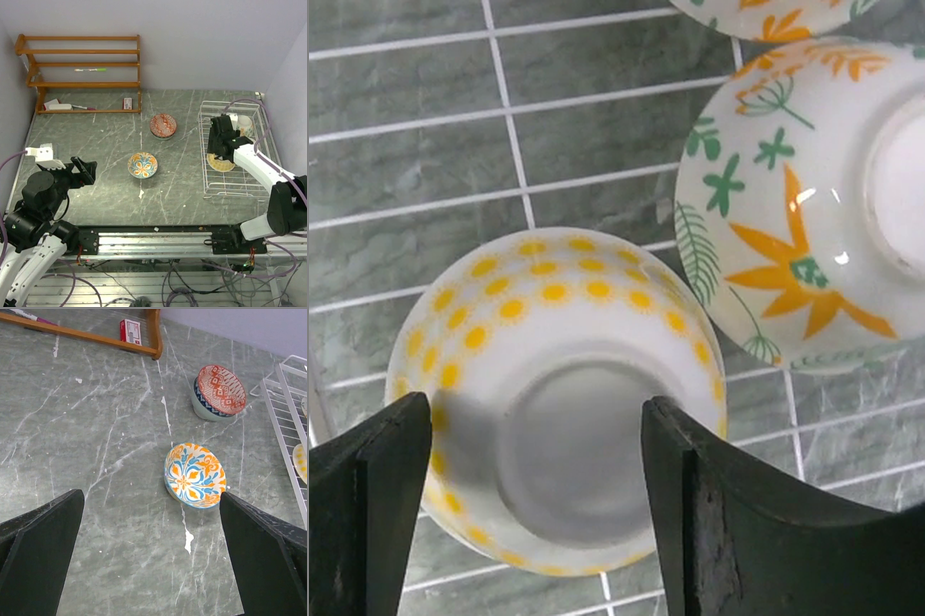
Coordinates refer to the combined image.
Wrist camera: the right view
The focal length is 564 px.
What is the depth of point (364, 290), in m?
0.232
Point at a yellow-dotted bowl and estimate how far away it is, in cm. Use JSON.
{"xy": [547, 300], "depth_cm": 15.7}
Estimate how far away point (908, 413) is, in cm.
27.4
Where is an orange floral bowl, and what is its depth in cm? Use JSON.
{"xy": [834, 199], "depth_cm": 15.7}
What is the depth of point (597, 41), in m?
0.233
